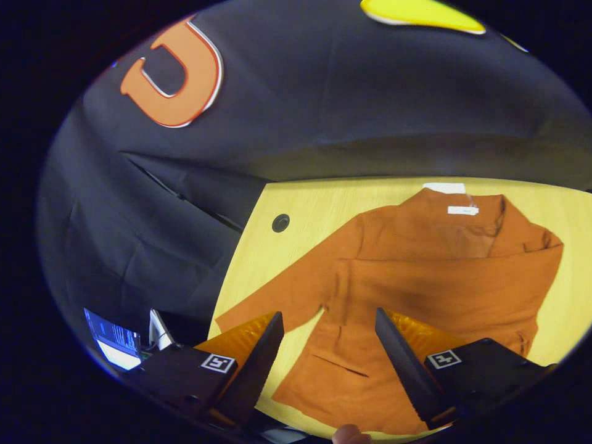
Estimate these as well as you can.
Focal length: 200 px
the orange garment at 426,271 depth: 25.2 centimetres
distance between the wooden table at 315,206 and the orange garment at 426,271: 30.3 centimetres
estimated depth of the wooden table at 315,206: 47.7 centimetres
